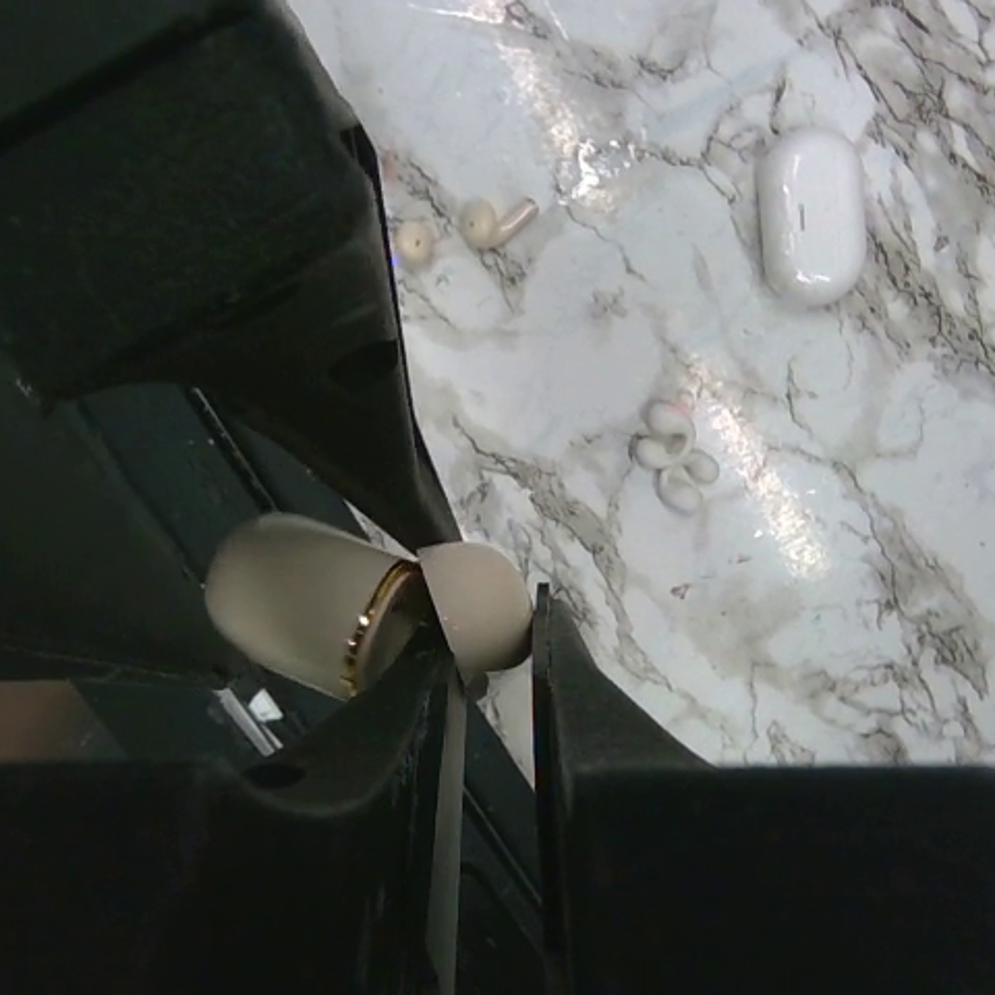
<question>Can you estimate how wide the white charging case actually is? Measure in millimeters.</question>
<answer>38</answer>
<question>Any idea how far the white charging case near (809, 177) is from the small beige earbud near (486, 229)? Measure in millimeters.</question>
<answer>127</answer>
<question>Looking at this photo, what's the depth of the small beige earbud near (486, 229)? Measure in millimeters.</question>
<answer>329</answer>
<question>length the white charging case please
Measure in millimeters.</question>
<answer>67</answer>
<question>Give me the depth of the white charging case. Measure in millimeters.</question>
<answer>310</answer>
